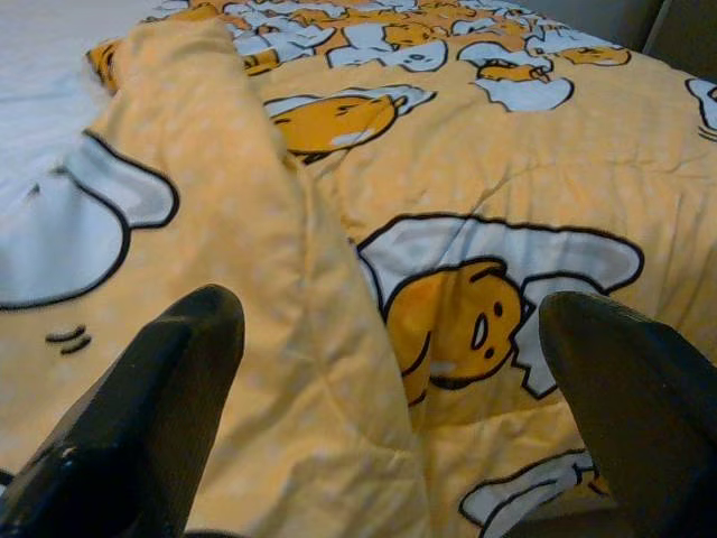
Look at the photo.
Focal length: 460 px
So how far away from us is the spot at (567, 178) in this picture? I'd estimate 40.7 cm.
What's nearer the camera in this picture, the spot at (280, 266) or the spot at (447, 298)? The spot at (280, 266) is nearer the lens.
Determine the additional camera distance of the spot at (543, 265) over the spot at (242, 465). Approximately 11.4 cm.
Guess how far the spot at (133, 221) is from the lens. Estimated at 33.8 cm.
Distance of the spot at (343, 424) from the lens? Around 28.7 cm.
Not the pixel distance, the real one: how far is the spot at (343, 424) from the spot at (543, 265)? Around 21.3 cm, point to point.
